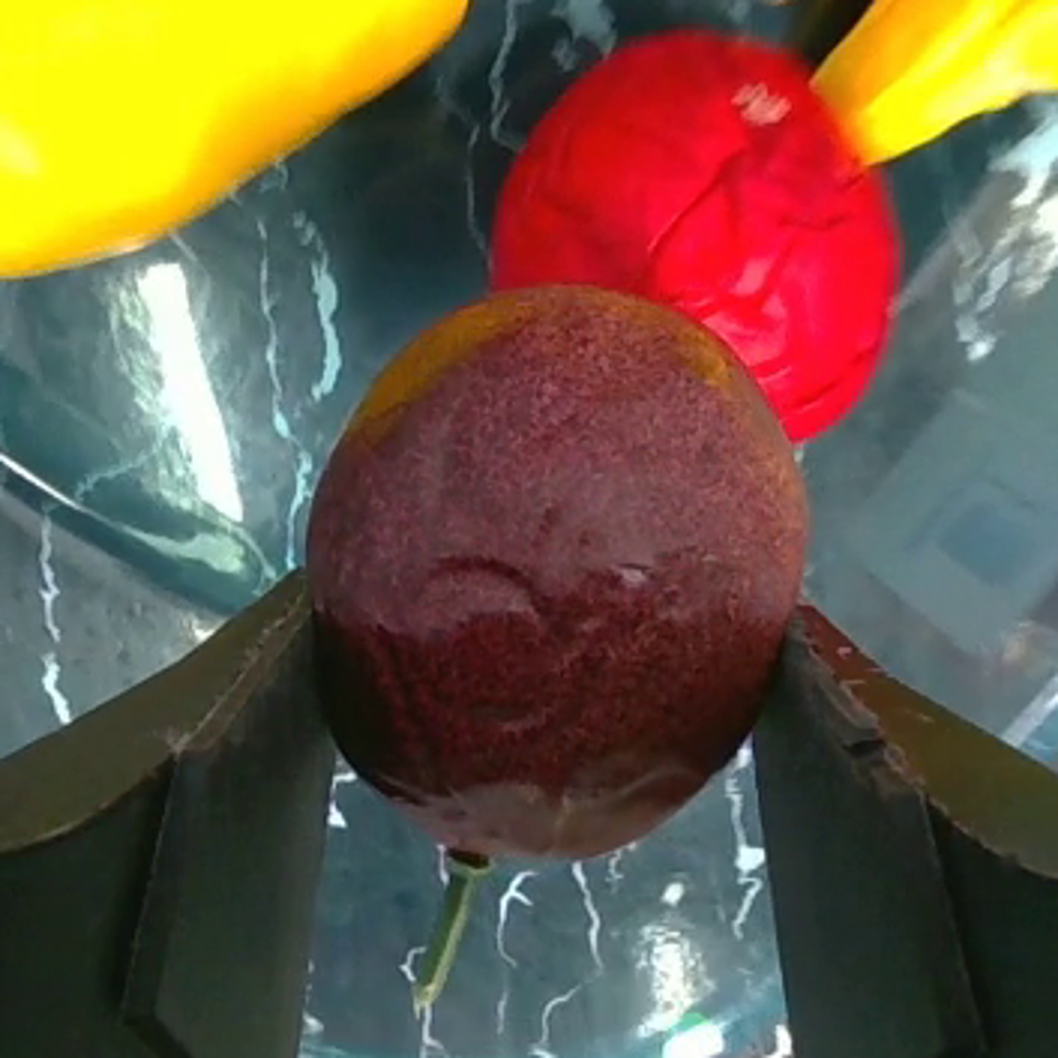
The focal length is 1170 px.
What depth does the camera see the plum at pixel (558, 511) at?
(1) 6.7 in
(2) 4.5 in
(3) 3.0 in
(4) 2.0 in
(2)

4.7 in wide hole, the plum at pixel (558, 511) pass or not
(1) Yes
(2) No
(1)

